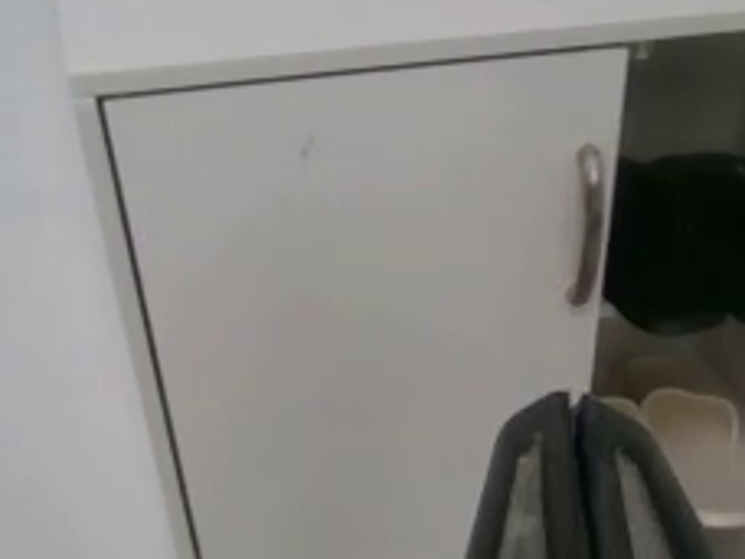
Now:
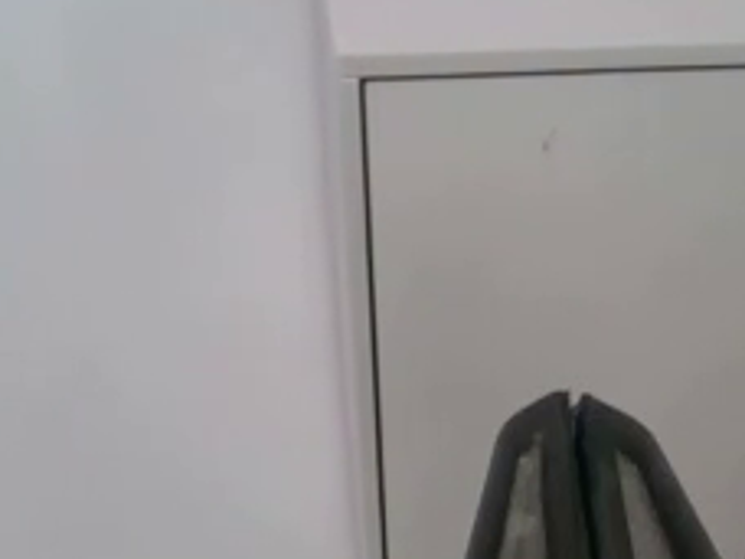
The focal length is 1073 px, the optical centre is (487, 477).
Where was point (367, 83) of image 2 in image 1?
[105, 101]
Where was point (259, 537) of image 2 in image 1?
out of view
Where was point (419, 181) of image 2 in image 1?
[176, 198]
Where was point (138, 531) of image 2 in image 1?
out of view
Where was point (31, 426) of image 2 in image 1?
out of view
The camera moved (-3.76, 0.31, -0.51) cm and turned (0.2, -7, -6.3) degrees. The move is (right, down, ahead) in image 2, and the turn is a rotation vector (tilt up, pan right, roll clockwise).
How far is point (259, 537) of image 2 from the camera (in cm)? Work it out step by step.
Same point in image 1: out of view, so can't triangulate
Estimated depth ~ 115.6 cm
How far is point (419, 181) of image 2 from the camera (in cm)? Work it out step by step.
Same point in image 1: (176, 198)
Lens distortion: small
Corrected for the turn = (176, 198) rotated by (-0.2, 7, 6.3) degrees = (345, 185)
Parallax in x = 345 - 419 = -74 px
Pixels from centre = 345 - 487 = -142 px
Depth = (focal length * move right - pixels from centre * move ahead) / parallax = (1073 * (-3.76) - (-142) * (-0.51)) / (-74) = (-4034.48 - 72.42) / (-74) = -4106.9 / (-74) = 55.5 cm
